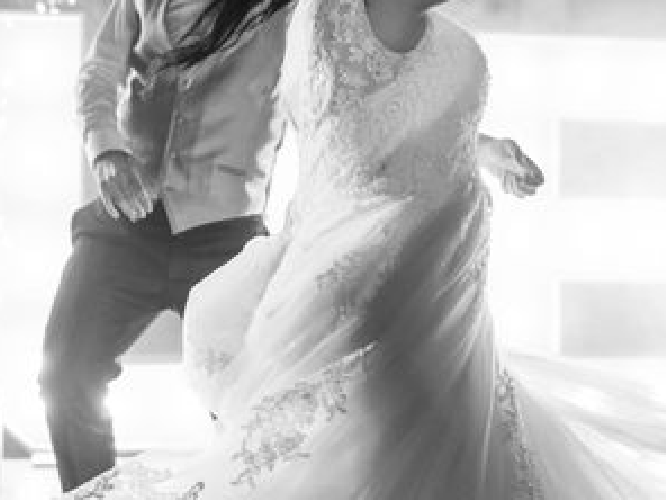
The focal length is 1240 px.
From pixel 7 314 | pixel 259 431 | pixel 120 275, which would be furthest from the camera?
pixel 7 314

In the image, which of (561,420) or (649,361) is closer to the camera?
(561,420)

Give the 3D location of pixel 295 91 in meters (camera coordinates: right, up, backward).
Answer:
(-0.05, 0.22, -1.72)

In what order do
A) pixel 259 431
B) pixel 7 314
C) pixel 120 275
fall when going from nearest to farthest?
pixel 259 431
pixel 120 275
pixel 7 314

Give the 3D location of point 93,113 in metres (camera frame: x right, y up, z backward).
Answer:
(-0.45, 0.26, -2.36)

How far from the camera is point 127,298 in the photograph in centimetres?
230

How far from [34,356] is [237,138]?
2043 millimetres

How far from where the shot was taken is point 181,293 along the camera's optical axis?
2.31 metres

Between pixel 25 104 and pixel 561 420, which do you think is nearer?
pixel 561 420

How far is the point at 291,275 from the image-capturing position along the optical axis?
1660 millimetres

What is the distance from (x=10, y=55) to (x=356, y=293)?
116 inches

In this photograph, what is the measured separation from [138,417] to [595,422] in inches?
105

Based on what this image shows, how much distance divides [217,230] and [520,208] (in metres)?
2.24

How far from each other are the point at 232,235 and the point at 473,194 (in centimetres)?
78

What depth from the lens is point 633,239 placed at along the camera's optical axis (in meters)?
4.46

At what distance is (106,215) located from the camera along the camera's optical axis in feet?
7.58

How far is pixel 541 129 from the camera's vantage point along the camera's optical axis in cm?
441

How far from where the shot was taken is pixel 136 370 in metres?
4.22

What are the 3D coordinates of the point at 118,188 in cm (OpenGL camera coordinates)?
(-38, 11, -218)

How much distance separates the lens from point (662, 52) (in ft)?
14.9

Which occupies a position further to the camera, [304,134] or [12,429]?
[12,429]

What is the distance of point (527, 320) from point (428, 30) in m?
2.85

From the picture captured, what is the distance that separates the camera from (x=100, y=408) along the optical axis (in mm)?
2306
